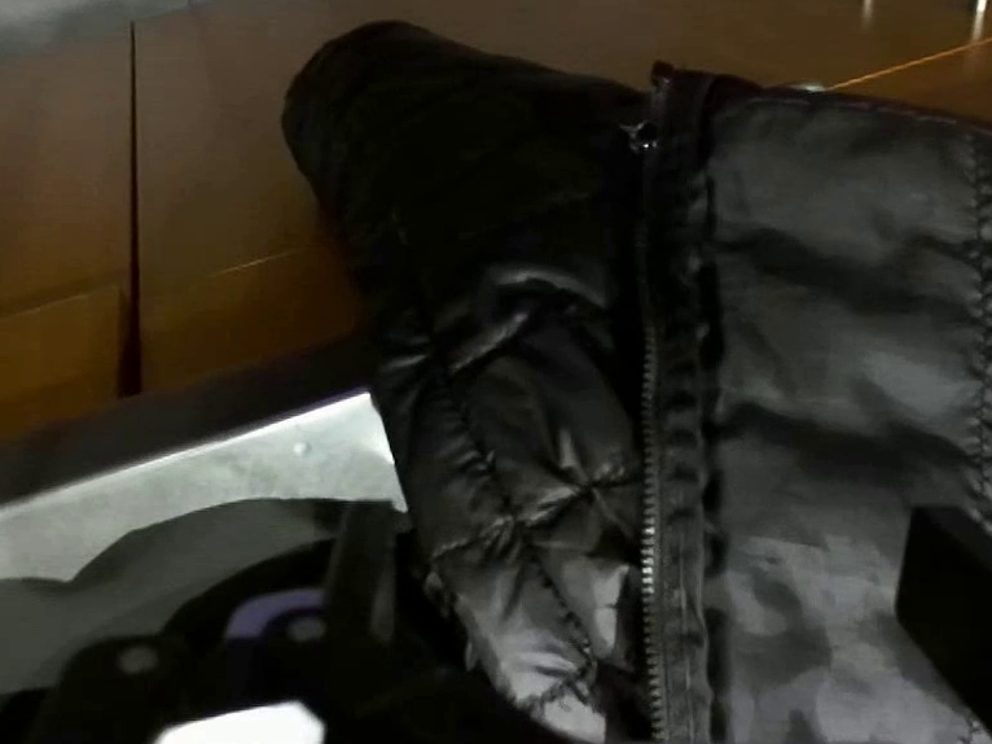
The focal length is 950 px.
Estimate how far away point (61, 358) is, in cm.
37.2
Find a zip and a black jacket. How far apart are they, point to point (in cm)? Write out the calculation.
Zip: at (645, 134), depth ≈ 29.9 cm
Black jacket: at (771, 313), depth ≈ 26.9 cm
Difference across the image ≈ 6.8 cm
Depth difference = 29.9 - 26.9 = 3.0 cm
Straight-line distance = √(difference across the image² + depth difference²) = √(6.8² + 3.0²) = 7.4 cm
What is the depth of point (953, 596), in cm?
14.5
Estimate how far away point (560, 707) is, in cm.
25.1
